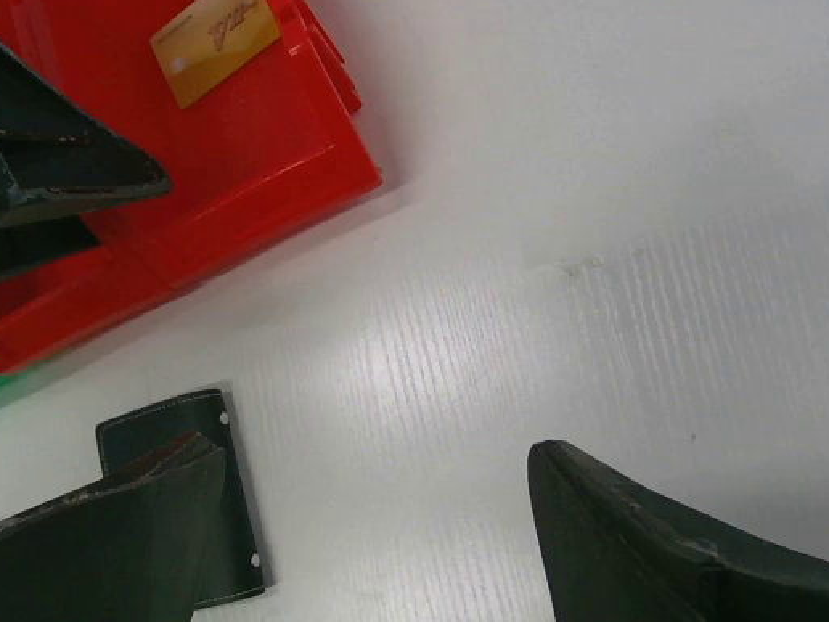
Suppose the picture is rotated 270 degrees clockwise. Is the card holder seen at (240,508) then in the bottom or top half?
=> bottom
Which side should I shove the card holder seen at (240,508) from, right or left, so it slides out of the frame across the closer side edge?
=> right
